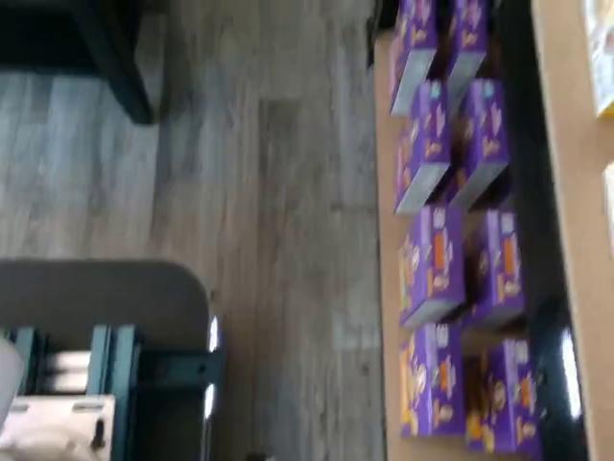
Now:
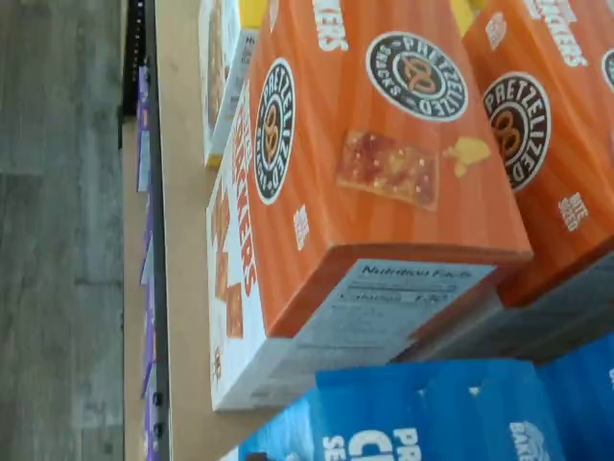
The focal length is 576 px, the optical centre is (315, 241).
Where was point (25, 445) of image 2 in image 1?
[294, 357]
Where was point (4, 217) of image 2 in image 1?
[267, 141]
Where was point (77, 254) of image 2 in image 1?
[332, 178]
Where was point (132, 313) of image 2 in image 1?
[389, 242]
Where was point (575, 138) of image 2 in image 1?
out of view
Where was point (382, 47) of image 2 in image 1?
out of view
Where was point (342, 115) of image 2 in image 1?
out of view
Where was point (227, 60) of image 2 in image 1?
out of view
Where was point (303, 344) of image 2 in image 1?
out of view
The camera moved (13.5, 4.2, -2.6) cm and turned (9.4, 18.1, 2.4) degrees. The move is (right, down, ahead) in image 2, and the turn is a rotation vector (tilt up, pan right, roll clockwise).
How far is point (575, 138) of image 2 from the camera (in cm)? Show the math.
Match in image 1: out of view, so can't triangulate
Estimated depth ≈ 23.4 cm
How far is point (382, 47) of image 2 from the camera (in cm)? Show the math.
Match in image 1: out of view, so can't triangulate
Estimated depth ≈ 21.0 cm
